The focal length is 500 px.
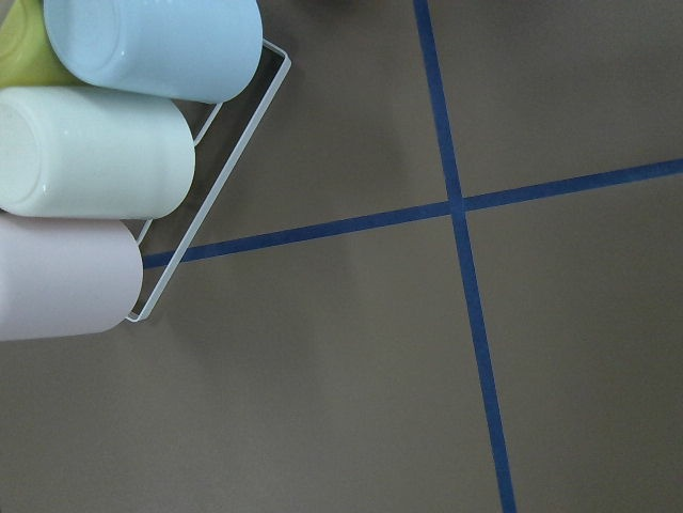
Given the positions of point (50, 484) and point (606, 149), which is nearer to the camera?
point (606, 149)

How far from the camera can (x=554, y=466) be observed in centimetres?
35.0

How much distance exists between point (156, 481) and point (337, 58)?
1.125ft

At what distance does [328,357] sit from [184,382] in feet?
0.364

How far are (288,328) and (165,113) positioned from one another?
17.2 cm

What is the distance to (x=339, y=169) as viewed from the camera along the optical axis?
0.357 meters

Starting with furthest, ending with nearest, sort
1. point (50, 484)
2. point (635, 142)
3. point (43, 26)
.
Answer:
point (50, 484), point (635, 142), point (43, 26)

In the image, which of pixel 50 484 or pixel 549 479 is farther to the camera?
pixel 50 484

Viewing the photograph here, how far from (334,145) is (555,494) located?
29.3cm

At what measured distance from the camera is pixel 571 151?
0.342 metres

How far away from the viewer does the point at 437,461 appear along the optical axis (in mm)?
358

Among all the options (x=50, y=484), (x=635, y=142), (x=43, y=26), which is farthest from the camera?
(x=50, y=484)

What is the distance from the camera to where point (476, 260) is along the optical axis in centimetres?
35.0

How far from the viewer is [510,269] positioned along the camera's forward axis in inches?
13.71

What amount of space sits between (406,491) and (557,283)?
0.184 meters

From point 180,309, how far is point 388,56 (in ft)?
0.782

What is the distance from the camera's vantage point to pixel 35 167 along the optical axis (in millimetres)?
214

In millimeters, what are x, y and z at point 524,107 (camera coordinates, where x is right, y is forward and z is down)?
(126, 344, -105)

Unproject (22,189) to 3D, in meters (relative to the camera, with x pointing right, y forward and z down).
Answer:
(-0.139, 0.216, -0.030)

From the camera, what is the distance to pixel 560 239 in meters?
0.344

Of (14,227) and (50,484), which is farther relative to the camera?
(50,484)

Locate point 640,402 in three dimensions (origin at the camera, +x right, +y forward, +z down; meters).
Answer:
(0.207, 0.343, 0.099)

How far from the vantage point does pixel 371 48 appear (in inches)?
13.87
